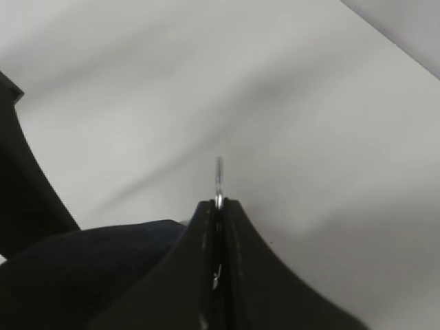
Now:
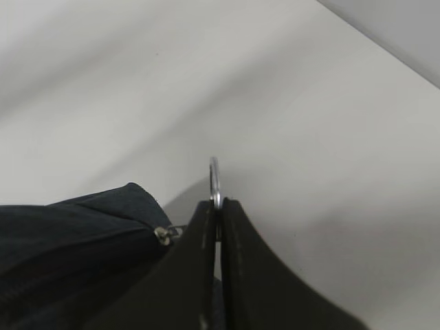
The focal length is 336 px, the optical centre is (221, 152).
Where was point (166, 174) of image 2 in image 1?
[188, 176]
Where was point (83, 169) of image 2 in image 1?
[105, 165]
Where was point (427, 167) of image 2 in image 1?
out of view
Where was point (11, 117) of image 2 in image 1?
[32, 108]
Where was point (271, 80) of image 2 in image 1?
[298, 87]
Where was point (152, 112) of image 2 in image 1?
[176, 112]
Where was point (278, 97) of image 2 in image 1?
[304, 105]
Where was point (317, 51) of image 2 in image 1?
[346, 61]
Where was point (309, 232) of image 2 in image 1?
[333, 243]
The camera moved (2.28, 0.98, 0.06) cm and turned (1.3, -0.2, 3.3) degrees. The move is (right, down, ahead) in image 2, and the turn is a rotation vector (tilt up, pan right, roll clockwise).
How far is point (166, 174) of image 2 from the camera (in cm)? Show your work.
In image 1: (188, 176)
Lens distortion: small
With the camera's turn undone = (188, 176) rotated by (-1.3, 0.2, -3.3) degrees = (191, 185)
Shift in x = 191 - 166 = 25 px
Pixels from centre = 191 - 221 = -30 px
Depth = (focal length * move right - pixels from centre * move ahead) / shift = (336 * 2.28 - (-30) * 0.06) / 25 = (766.08 - (-1.8)) / 25 = 767.88 / 25 = 30.7 cm
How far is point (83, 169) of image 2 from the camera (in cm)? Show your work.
In image 1: (105, 165)
Lens distortion: small
With the camera's turn undone = (105, 165) rotated by (-1.3, 0.2, -3.3) degrees = (107, 179)
Shift in x = 107 - 83 = 24 px
Pixels from centre = 107 - 221 = -114 px
Depth = (focal length * move right - pixels from centre * move ahead) / shift = (336 * 2.28 - (-114) * 0.06) / 24 = (766.08 - (-6.84)) / 24 = 772.92 / 24 = 32.2 cm
